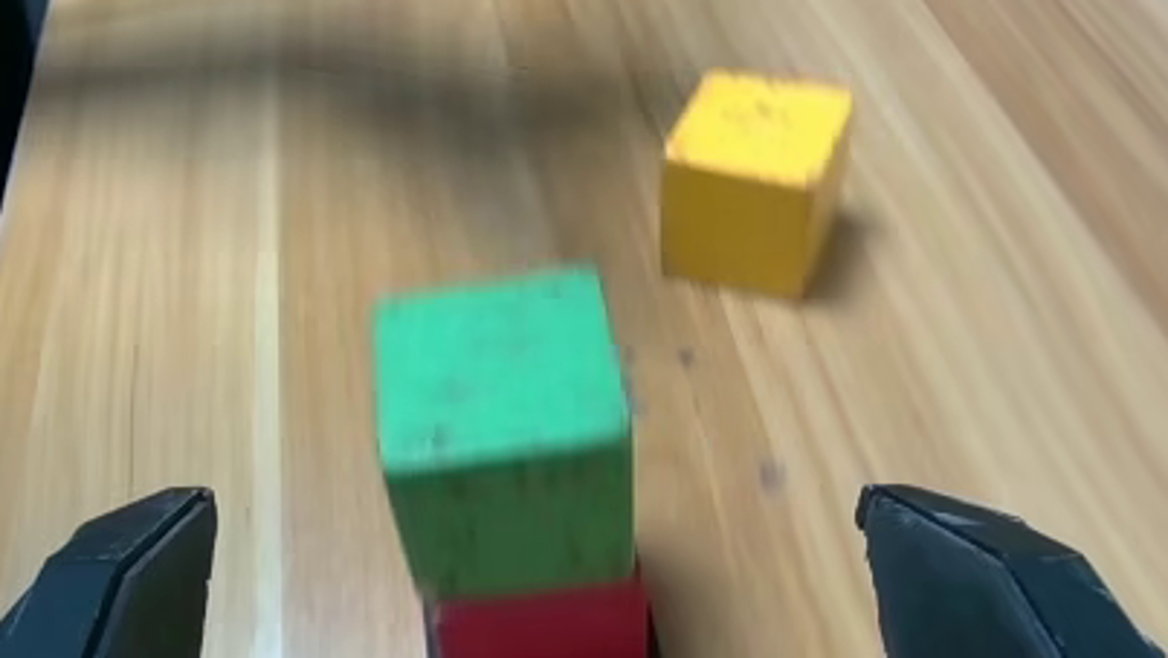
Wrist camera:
<question>To place a cup beside the red block at 555,644 on the side away from the yellow cube at 754,166, should it go left or right of the red block at 555,644 in the image?</question>
<answer>Left</answer>
<question>A time-of-flight sensor at the camera times light round trips. Which gives the longer round trip: the yellow cube at 754,166 or the green block at 502,398?</question>
<answer>The yellow cube</answer>
<question>If you slide a sheet of paper down over the printed photo from its top edge, which of the green block at 502,398 or the red block at 555,644 gets hidden first?</question>
<answer>The green block</answer>
<question>With only the camera's flash lighting them and equally reflective surfaces, which should I tell someone will look brighter, the yellow cube at 754,166 or the green block at 502,398?</question>
<answer>The green block</answer>
<question>If this camera image were flipped horizontally twice, which side of the green block at 502,398 would the yellow cube at 754,166 be on: left or right?</question>
<answer>Right</answer>
<question>Reading the image line by line, starting at the top like a page of text, which of the red block at 555,644 or the green block at 502,398 comes later?</question>
<answer>The red block</answer>
